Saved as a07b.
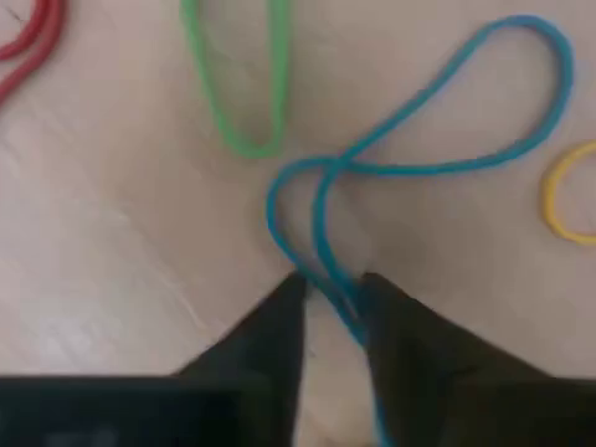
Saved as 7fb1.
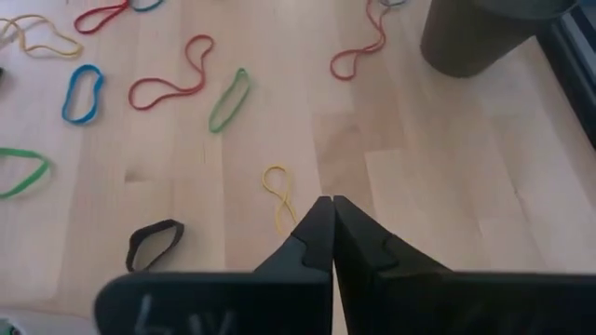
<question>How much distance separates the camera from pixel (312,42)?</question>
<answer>35.7 cm</answer>
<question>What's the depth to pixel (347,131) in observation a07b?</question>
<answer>8.5 cm</answer>
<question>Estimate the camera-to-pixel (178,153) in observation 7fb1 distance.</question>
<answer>30.0 cm</answer>
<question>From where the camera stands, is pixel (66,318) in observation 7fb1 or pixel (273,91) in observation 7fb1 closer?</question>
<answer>pixel (66,318) in observation 7fb1</answer>
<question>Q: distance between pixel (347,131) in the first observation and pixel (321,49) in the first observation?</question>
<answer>1.7 cm</answer>
